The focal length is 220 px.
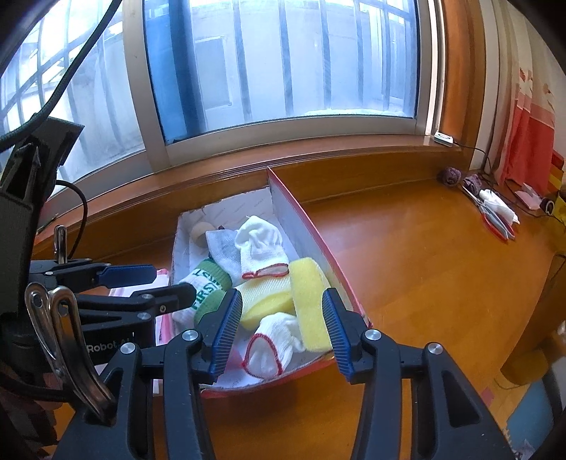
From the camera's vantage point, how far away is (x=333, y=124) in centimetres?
42.2

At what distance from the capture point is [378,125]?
44.9cm

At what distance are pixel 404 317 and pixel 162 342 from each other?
0.859 feet

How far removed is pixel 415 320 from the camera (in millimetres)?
214

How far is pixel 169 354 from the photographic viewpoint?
0.064m

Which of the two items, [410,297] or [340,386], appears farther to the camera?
[410,297]

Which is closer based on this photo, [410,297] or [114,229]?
[410,297]

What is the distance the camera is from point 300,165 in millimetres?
355

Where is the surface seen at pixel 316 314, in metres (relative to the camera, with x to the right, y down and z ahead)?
(0.027, 0.063, 0.169)

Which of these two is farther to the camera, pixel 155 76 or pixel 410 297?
pixel 155 76

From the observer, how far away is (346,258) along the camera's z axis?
11.67 inches

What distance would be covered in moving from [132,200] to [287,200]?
26.4 centimetres

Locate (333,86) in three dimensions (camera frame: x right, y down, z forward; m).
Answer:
(0.136, -0.419, 0.489)

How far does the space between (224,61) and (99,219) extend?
17.23 inches

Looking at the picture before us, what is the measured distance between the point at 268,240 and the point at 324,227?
4.55 inches

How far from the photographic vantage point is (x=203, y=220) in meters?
0.347

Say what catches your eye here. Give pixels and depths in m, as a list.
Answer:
- wooden table [424,247]: 0.300 m

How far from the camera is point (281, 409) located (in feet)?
0.520
